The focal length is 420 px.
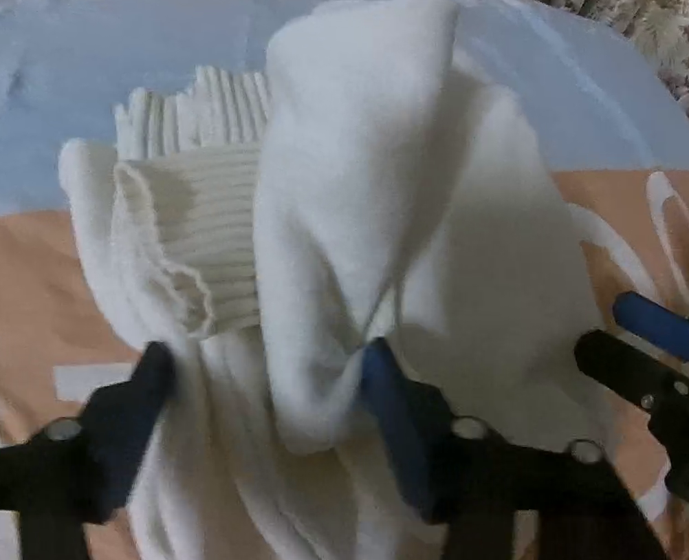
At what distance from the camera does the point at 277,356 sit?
0.114 metres

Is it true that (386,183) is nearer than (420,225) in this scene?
Yes

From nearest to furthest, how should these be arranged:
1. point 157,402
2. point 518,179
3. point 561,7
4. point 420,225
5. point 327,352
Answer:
point 157,402, point 327,352, point 420,225, point 518,179, point 561,7

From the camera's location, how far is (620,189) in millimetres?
279

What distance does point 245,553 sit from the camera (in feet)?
0.367

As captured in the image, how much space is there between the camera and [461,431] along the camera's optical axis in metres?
0.080

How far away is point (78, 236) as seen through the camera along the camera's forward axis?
0.137m

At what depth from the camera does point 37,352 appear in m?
0.138

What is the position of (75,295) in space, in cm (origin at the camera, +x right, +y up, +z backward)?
(-11.2, -0.9, -15.2)

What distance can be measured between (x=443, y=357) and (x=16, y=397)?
0.164 metres

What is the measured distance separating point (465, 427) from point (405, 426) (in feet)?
0.043

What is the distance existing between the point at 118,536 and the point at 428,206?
6.59 inches

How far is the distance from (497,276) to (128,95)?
0.679 feet

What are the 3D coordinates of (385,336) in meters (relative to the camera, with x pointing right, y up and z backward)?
(0.012, -0.017, -0.126)

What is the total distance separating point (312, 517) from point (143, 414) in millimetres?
64

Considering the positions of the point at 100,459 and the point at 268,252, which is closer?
the point at 100,459

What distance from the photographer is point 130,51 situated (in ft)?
0.680

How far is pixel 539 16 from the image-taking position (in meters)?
0.349

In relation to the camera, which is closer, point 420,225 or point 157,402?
point 157,402

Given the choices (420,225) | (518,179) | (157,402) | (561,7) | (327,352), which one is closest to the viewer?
(157,402)

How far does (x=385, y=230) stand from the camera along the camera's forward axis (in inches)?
4.75

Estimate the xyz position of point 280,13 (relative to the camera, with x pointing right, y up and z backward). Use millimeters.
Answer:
(-38, 185, -251)
